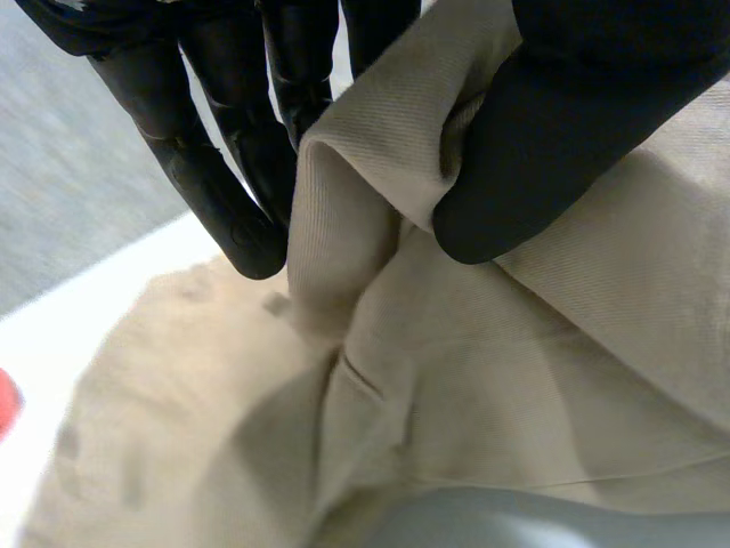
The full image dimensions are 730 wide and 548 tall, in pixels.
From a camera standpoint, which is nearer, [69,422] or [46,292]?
[69,422]

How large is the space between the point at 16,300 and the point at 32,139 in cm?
20.6

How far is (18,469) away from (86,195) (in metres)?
0.402

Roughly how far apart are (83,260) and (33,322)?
0.120 meters

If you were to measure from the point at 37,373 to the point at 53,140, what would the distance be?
1.021 ft

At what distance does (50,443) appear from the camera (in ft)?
0.955

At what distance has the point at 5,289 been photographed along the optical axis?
56.3 centimetres

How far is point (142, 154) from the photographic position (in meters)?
0.600

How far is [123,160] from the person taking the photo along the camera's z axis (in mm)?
591

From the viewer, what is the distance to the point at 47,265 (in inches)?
22.80

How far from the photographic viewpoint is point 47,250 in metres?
0.574

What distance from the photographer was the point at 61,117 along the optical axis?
540 millimetres

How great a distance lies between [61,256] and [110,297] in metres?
0.170

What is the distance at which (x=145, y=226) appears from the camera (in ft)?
2.066

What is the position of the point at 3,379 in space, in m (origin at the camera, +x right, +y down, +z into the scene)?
(-0.304, 0.085, 0.372)

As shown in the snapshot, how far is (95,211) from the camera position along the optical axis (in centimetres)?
59.0

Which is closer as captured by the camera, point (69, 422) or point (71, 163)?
point (69, 422)

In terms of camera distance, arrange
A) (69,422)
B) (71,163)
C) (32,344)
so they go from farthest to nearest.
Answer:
(71,163), (32,344), (69,422)

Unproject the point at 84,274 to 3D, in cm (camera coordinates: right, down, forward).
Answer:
(-37.4, -0.4, 59.2)

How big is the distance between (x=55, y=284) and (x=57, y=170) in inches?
5.92

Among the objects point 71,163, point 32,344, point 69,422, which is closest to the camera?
point 69,422

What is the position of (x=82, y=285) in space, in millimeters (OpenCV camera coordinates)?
(-352, 10, 552)

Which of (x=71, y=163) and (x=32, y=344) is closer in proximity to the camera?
(x=32, y=344)
